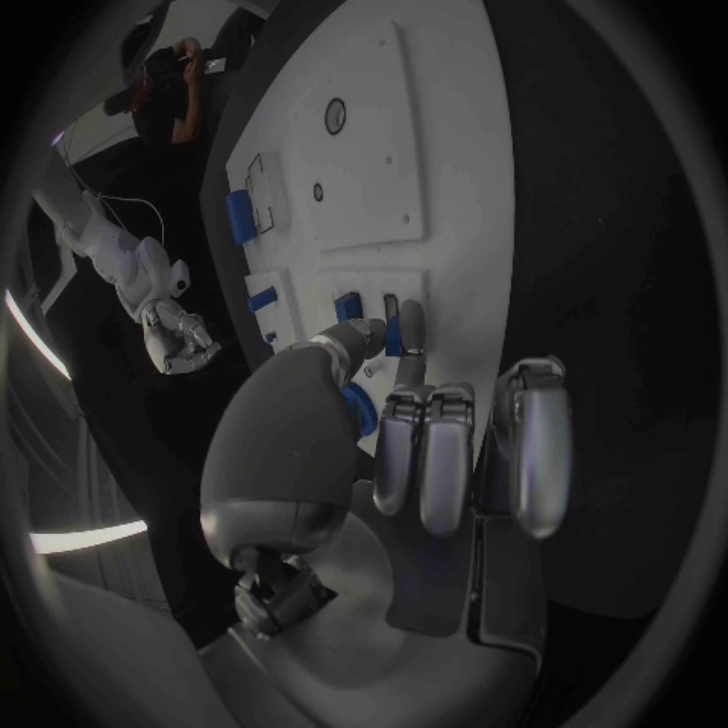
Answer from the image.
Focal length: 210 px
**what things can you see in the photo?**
two robot hands, a table, white boards, blue parts, a person, bright light strips

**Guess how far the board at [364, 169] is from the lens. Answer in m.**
0.110

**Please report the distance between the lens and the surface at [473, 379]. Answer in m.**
0.132

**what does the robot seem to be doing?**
it seems to be using its thumb and a finger to handle a small blue part at a white board.

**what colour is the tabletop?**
white or light grey

